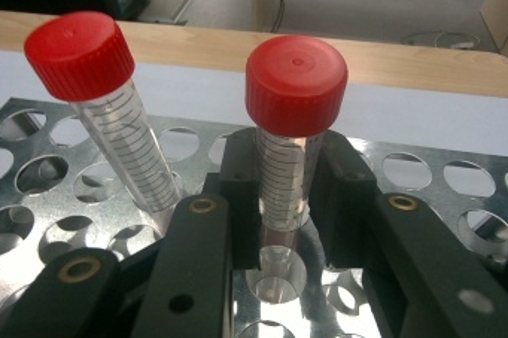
[request] How much jaw opening does the red cap at [79, 58] require?
[reply] 2.0 cm
[request] How much distance separates the camera from the red cap at [79, 58]?
[reply] 6.8 cm
